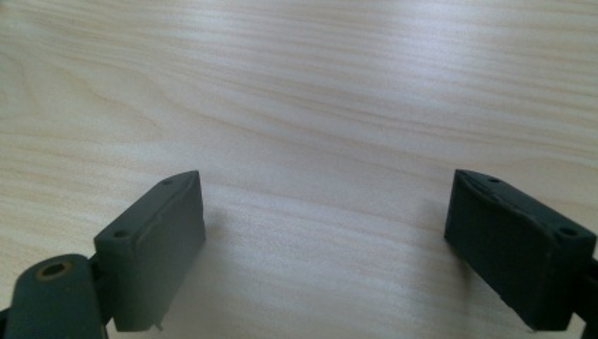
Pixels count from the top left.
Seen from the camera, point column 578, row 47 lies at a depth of 15.3 cm.
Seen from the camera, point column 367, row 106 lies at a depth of 14.0 cm.
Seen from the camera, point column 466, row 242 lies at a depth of 8.8 cm.
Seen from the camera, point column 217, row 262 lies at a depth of 11.2 cm.
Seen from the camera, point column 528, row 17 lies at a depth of 16.3 cm.
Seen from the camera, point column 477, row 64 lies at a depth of 15.0 cm.
